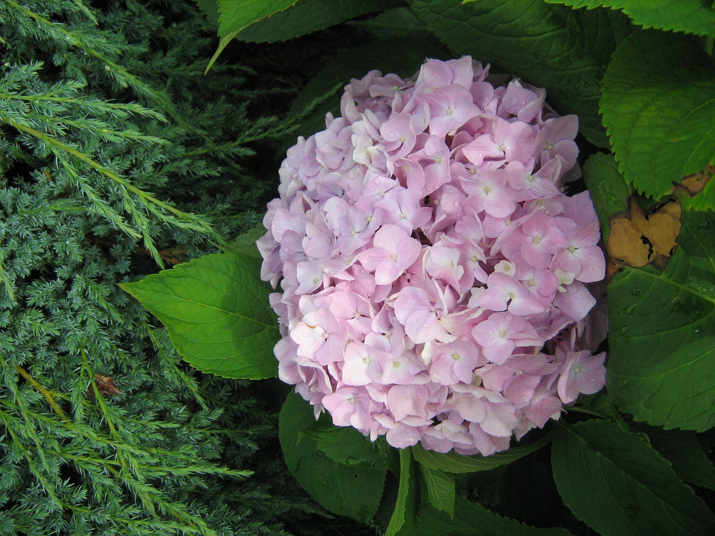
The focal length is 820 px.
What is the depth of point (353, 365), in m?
0.362
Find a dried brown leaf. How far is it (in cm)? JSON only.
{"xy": [645, 234], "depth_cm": 35.7}
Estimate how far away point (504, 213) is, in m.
0.352
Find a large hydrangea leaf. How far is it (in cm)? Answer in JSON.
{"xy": [215, 314], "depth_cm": 41.0}
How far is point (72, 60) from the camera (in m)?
0.429
